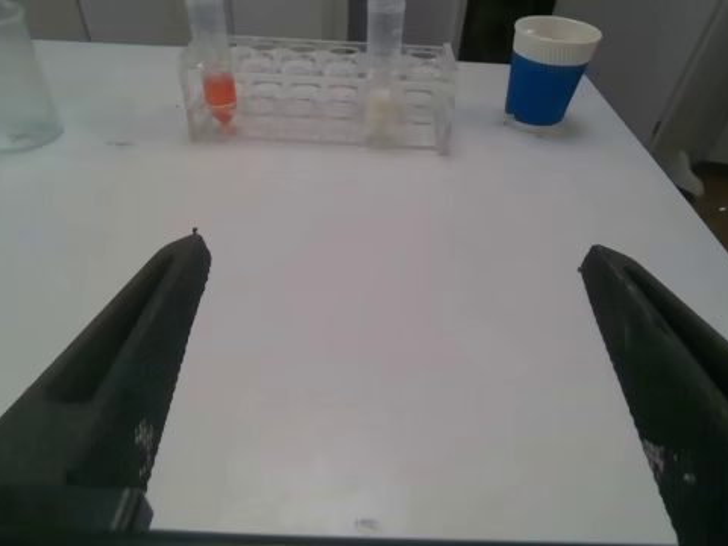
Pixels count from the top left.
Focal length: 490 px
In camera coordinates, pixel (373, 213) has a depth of 37.8 cm.
